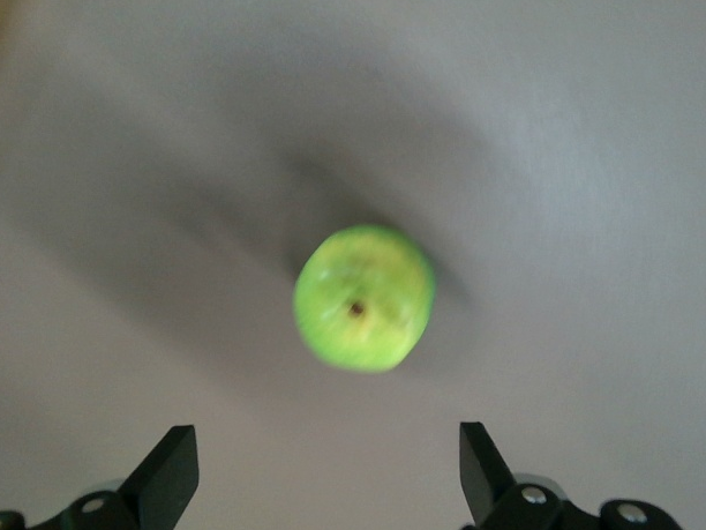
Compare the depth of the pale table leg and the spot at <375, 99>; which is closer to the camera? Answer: I don't see a pale table leg.
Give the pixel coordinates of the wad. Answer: I don't see any wad in this image.
